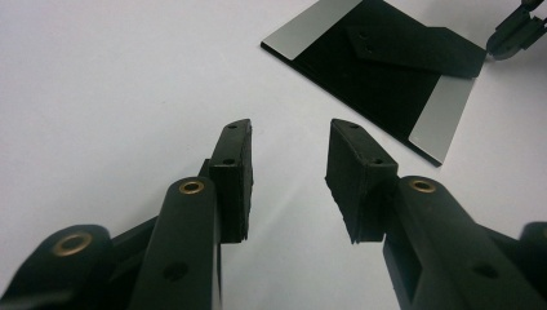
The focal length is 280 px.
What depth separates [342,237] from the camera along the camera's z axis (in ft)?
0.51

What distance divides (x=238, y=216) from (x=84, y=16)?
20.0 cm

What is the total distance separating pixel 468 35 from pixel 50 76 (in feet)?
1.25

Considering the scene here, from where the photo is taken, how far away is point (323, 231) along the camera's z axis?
0.506 ft

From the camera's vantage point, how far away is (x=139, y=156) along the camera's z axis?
0.15 metres

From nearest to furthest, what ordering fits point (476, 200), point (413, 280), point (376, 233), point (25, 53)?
point (413, 280)
point (376, 233)
point (25, 53)
point (476, 200)

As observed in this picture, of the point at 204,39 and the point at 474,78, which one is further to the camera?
the point at 474,78

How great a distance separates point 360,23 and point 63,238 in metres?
0.28

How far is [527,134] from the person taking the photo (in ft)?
0.79

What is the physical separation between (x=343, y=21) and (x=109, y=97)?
0.675 feet

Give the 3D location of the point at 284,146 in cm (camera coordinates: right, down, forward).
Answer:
(0.7, -0.5, 17.7)

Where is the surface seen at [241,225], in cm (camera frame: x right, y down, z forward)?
(-1.0, 2.2, 8.9)

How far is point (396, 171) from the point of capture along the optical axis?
0.262 feet

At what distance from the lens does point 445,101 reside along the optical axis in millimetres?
235

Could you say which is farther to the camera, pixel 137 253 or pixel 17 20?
pixel 17 20

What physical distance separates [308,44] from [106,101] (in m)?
0.15

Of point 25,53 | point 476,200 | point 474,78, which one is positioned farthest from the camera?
point 474,78

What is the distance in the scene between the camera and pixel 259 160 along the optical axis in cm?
16.8

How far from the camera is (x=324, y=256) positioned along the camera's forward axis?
0.15 m

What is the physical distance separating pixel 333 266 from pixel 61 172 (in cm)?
14.7

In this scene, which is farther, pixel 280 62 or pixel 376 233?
pixel 280 62

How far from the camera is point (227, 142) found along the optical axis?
0.10 meters

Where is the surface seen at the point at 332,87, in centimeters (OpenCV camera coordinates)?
(4.4, -5.1, 20.9)
